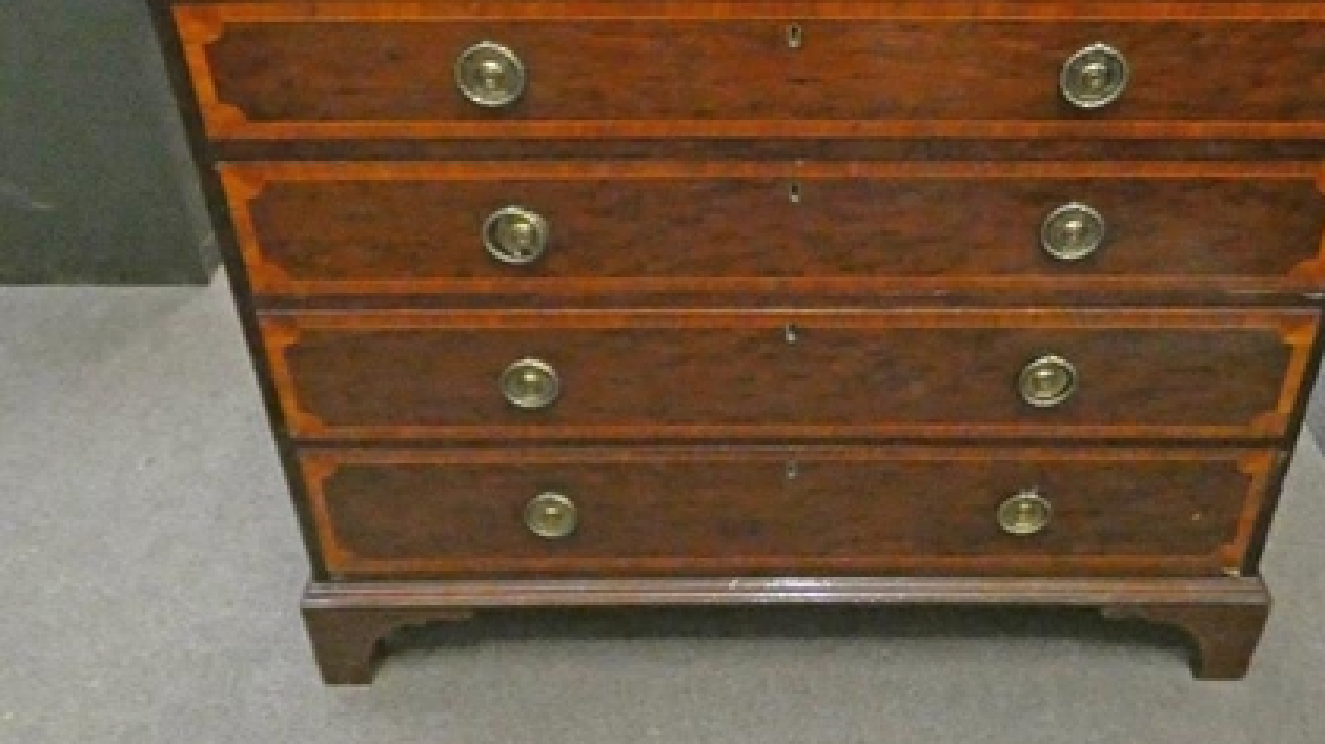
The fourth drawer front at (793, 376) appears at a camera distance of 159.5 cm.
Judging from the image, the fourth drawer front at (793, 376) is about 92.3 cm long.
